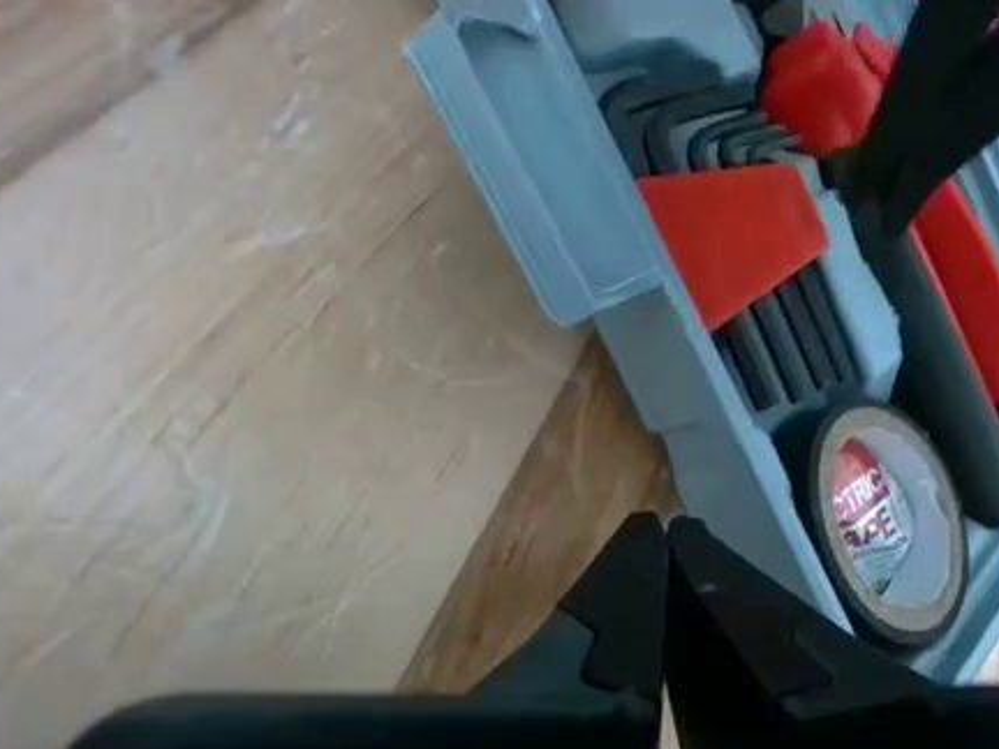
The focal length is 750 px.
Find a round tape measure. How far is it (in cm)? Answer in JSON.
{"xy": [889, 521], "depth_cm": 13.6}
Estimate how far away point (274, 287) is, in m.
0.099
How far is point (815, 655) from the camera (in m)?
0.064
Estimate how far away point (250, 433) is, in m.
0.093
